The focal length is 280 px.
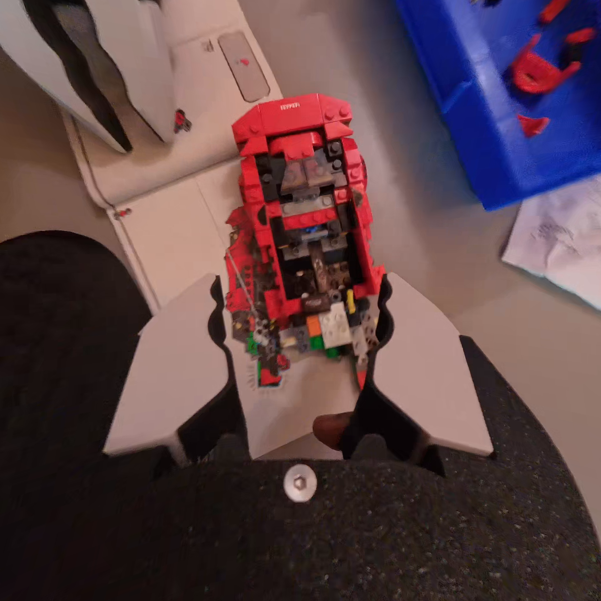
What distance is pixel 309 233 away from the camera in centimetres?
16.2

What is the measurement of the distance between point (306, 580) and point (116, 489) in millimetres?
38

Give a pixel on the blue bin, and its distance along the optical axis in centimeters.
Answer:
[504, 147], 13.1 centimeters

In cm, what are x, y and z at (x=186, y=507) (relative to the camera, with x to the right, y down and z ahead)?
(-1.9, 3.5, 4.9)

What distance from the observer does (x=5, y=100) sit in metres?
0.170

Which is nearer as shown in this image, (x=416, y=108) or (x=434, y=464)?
(x=434, y=464)

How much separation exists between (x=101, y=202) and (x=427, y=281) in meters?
0.209

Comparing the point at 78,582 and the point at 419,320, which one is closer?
the point at 78,582

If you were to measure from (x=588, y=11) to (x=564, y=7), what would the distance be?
0.056ft

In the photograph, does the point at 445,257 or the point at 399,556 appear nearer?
the point at 399,556

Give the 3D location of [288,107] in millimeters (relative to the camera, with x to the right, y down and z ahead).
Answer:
(-6, -102, 142)

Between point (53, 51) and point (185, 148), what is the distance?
0.210ft

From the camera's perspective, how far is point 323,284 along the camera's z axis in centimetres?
16.9

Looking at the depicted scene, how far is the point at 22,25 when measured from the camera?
0.115m

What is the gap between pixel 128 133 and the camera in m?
0.167

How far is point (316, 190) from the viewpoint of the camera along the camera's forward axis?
15.6 centimetres

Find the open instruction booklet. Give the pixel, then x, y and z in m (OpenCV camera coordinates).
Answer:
(175,240), at (-0.078, -0.039, 0.174)

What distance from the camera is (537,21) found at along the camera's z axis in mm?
178

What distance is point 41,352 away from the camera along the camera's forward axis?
15.6 cm
